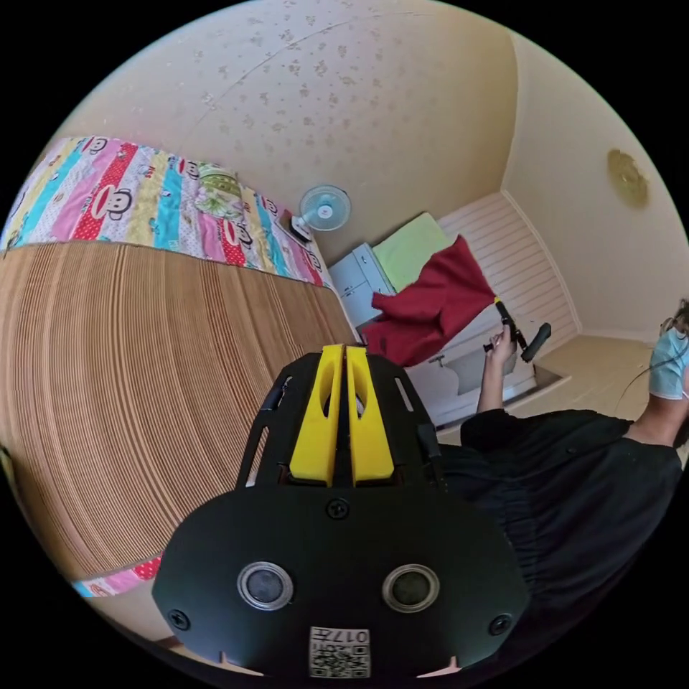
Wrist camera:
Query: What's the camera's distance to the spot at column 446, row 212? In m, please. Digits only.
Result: 2.390
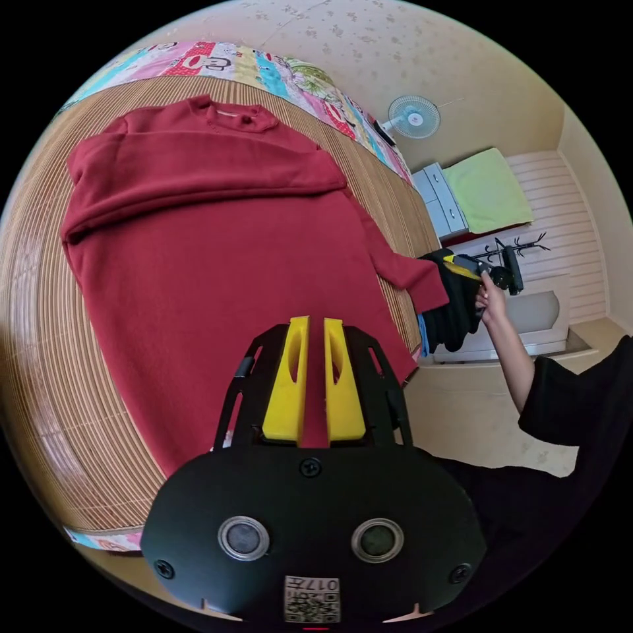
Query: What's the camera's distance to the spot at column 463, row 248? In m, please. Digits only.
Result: 1.956
